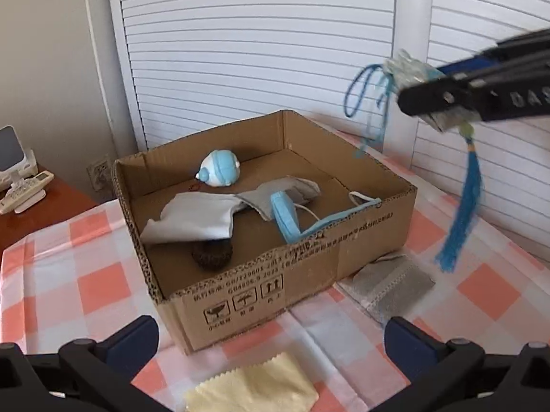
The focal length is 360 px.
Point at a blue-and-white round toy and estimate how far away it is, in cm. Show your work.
Position in the image: (221, 167)
Endpoints: (212, 186), (229, 150)
Span in pixels = sqrt((229 - 212)^2 + (186 - 150)^2) = 40 px
Actual span: about 4.7 cm
Distance = focal length * actual span / span in pixels = 360 * 4.7 / 40 = 42.3 cm
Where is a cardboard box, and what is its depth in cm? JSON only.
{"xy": [202, 305], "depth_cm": 24.6}
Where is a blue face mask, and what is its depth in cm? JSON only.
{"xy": [284, 214], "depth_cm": 32.1}
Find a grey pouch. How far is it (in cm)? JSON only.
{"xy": [388, 286], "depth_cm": 30.4}
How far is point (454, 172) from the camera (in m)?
0.47
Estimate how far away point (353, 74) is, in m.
0.52
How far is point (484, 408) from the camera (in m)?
0.06
